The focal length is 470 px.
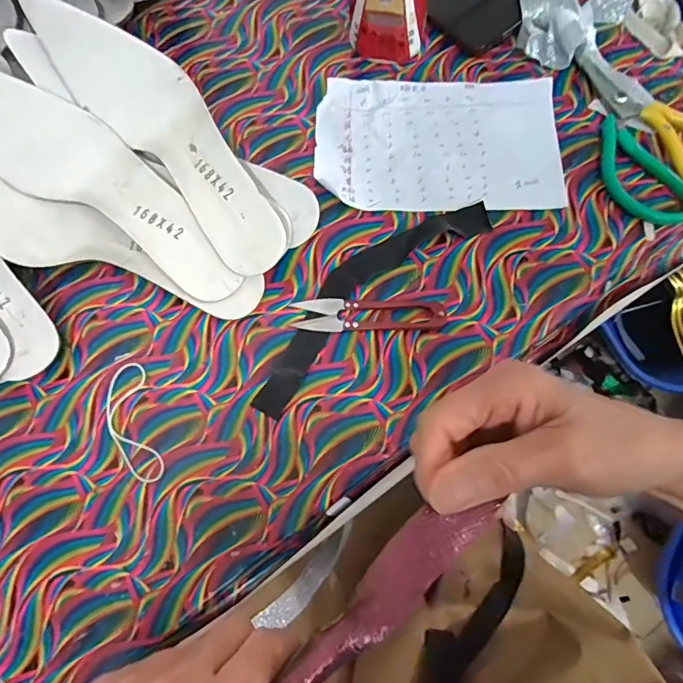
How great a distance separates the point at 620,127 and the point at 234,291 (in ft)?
1.166

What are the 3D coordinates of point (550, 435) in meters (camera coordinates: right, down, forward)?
(0.090, 0.040, 0.201)

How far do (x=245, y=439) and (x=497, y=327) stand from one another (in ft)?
0.676

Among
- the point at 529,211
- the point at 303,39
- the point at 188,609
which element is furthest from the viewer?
the point at 303,39

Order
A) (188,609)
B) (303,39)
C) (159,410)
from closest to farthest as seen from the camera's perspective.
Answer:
(188,609)
(159,410)
(303,39)

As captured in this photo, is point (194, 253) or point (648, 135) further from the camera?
point (648, 135)

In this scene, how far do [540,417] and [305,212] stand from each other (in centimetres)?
24.7

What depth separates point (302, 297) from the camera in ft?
1.210

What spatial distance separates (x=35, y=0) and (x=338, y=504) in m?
0.444

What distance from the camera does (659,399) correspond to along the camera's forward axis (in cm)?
100.7

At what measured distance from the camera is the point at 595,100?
0.414m

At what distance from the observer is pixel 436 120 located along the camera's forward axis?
41.2cm

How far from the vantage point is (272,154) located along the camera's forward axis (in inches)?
16.10

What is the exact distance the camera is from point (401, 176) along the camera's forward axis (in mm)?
399

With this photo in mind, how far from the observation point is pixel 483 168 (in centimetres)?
40.0

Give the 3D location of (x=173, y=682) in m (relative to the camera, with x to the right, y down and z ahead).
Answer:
(-0.057, 0.115, 0.157)

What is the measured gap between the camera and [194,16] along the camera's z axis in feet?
1.530

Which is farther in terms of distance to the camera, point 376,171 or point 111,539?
point 376,171

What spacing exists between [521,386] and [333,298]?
0.623 feet

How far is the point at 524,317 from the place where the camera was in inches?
13.98

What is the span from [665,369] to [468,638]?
82.6cm

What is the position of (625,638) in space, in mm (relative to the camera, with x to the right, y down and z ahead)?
(247, 259, 407)

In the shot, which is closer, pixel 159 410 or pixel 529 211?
pixel 159 410
